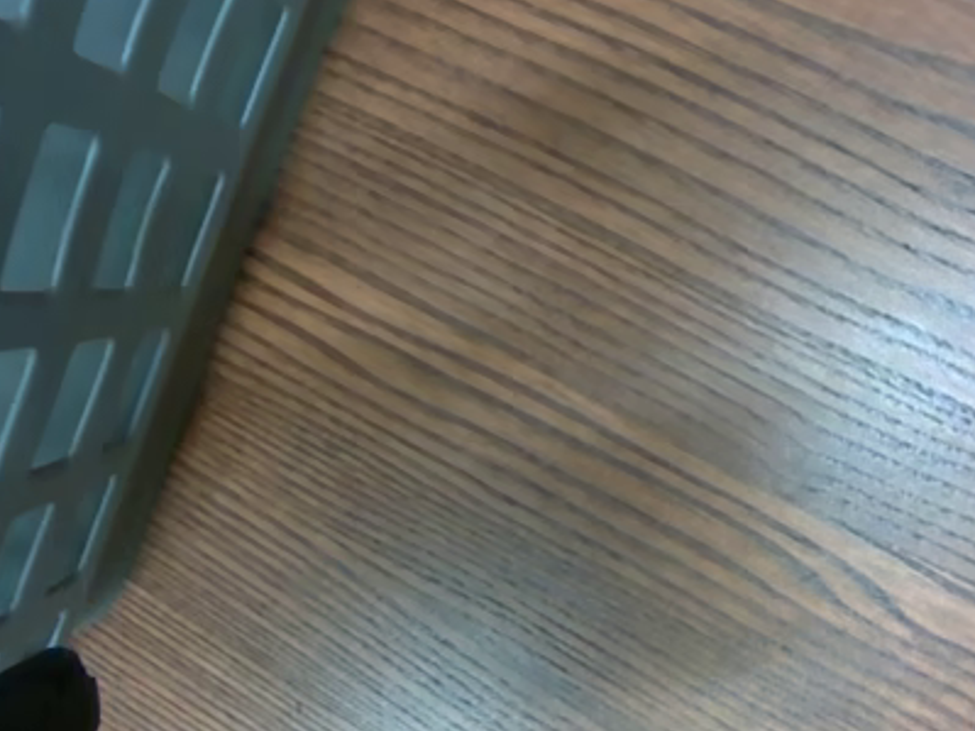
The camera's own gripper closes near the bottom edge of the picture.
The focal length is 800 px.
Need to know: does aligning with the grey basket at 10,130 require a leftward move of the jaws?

yes

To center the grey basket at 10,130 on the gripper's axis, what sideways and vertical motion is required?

left by 7.8cm, then up by 5.8cm

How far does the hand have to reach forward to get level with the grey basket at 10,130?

around 5.8cm

